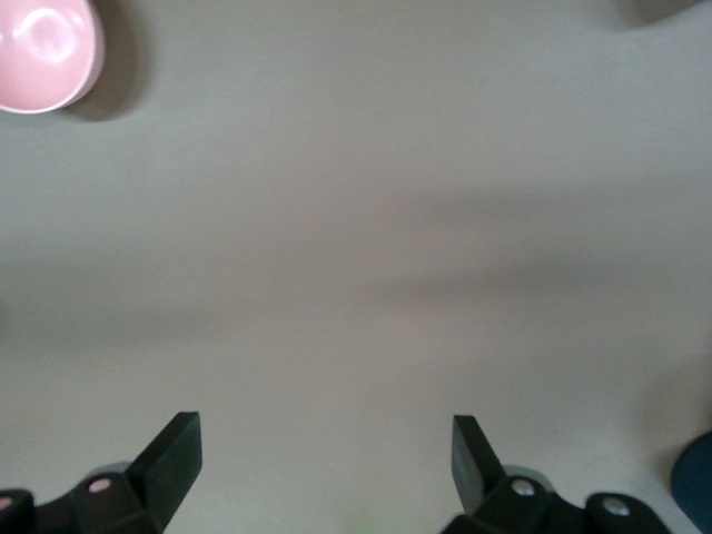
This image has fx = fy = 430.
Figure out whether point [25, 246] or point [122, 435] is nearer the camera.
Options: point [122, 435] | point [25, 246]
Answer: point [25, 246]
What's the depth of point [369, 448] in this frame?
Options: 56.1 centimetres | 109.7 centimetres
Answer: 56.1 centimetres
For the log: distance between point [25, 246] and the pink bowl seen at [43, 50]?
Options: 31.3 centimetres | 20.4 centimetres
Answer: 20.4 centimetres
